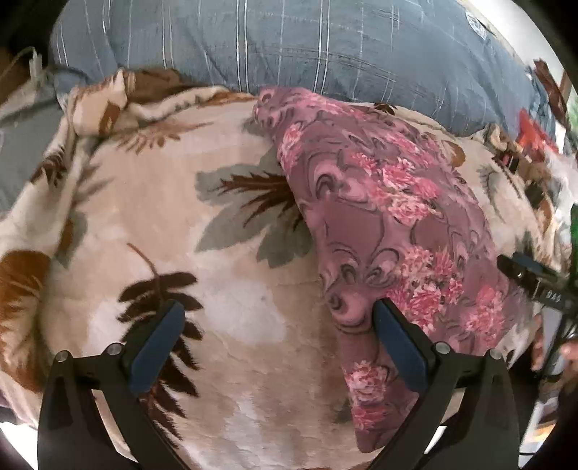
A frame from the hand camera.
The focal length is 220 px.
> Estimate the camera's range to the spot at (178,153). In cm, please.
20.1
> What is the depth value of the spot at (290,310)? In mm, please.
127
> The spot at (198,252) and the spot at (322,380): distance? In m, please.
0.113
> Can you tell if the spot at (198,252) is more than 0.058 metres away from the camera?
Yes.
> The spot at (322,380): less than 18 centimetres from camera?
Yes.
